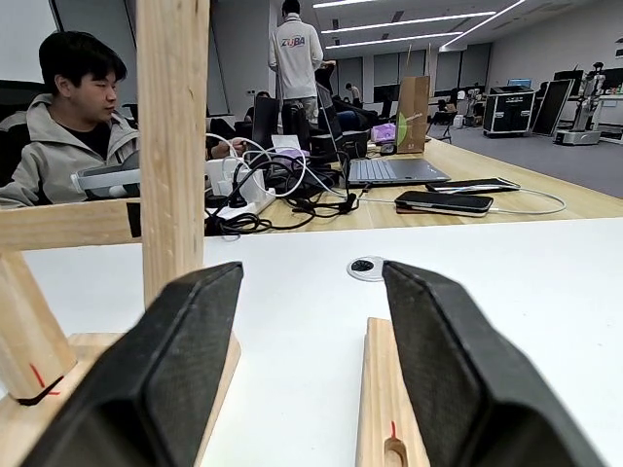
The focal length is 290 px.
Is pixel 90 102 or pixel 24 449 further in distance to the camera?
pixel 90 102

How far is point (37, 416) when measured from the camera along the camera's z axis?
0.173 m

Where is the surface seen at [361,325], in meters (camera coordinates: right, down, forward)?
(0.045, 0.067, 0.263)

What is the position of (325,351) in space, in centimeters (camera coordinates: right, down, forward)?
(1.2, 8.2, 23.8)

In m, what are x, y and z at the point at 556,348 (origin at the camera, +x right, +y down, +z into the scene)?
(0.186, 0.074, 0.224)

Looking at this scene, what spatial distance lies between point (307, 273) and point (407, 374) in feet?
0.894

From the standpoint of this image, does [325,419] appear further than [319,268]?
No

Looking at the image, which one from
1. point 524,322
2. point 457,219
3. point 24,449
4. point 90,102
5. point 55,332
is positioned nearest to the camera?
point 24,449

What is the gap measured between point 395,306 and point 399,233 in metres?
0.361

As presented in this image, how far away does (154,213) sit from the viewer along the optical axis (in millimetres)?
141

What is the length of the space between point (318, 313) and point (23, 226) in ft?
0.721

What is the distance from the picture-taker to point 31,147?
35.23 inches

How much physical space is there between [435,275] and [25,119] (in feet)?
4.287

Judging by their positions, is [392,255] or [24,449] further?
[392,255]

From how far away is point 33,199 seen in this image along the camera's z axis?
0.922m

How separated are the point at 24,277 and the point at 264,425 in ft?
0.582

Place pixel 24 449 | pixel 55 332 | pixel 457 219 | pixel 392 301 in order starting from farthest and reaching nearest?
pixel 457 219 > pixel 55 332 > pixel 24 449 > pixel 392 301

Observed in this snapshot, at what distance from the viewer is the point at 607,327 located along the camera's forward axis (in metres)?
0.237

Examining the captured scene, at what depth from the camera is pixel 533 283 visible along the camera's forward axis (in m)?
0.298

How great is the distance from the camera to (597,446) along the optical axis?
0.519 ft

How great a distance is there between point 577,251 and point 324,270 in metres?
0.300

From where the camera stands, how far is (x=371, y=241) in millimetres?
416

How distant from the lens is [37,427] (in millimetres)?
167
